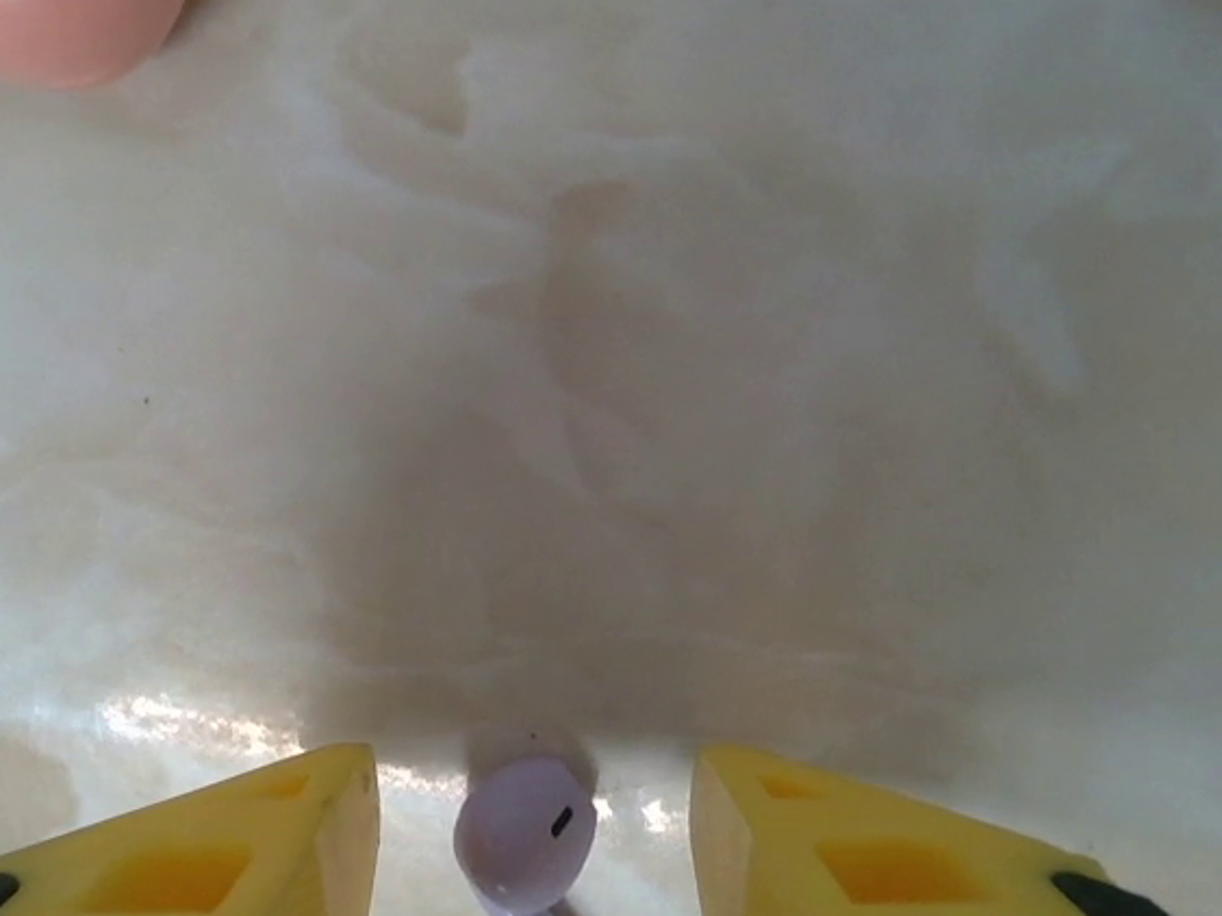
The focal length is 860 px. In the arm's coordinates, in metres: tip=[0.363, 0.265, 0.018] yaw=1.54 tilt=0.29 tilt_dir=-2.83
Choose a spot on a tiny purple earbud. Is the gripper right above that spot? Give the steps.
Tiny purple earbud: at (530, 828)
Where the gripper would land: (536, 780)
Error right in the image ≈ 0.000 m
Error up in the image ≈ -0.004 m
Image right, in the arm's axes = (cos(yaw), sin(yaw)) = (cos(1.54), sin(1.54)) = (0.031, 1.000)
Image up, in the arm's axes = (-sin(yaw), cos(yaw)) = (-1.000, 0.031)
Move = error right * image right + error up * image up = 0.000 * (0.031, 1.000) + (-0.004) * (-1.000, 0.031) = (0.004, 0.000) m
New position = tip + move = (0.363, 0.265) + (0.004, 0.000) = (0.367, 0.265) m
Distance to move = sqrt(0.004^2 + 0.000^2) = 0.004 m
Lined up (within 0.02 m)? 0.004 < 0.02, so yes
